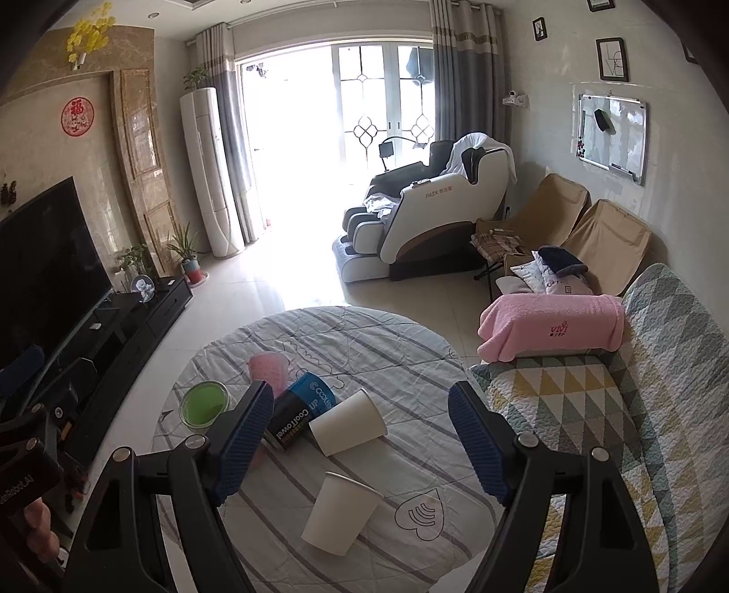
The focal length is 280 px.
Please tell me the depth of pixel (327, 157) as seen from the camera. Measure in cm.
263.1 centimetres.
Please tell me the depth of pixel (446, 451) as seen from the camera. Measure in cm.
34.0 centimetres.
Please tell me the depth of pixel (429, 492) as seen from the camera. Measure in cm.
29.6 centimetres.
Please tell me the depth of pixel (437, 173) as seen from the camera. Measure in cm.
209.1 centimetres.
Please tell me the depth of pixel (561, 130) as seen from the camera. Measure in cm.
121.1 centimetres.
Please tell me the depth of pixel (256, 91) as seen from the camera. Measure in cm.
216.5 centimetres.
